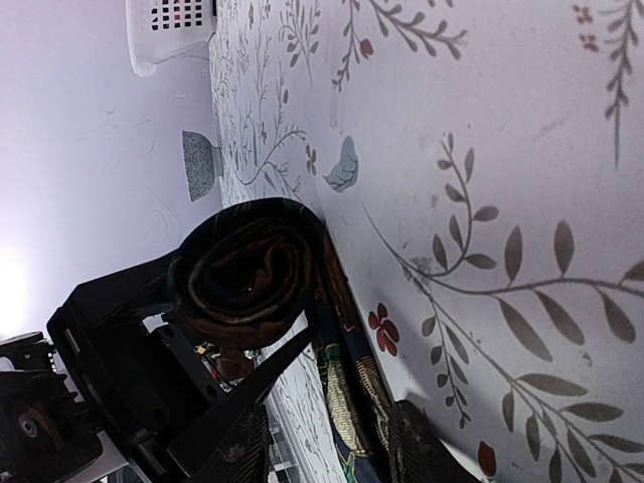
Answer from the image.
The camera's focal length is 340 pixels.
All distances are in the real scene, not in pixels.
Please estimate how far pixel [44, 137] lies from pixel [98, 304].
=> 62 cm.
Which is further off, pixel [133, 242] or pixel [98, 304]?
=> Pixel [133, 242].
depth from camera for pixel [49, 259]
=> 59 cm.
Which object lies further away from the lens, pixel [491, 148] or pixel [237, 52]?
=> Pixel [237, 52].
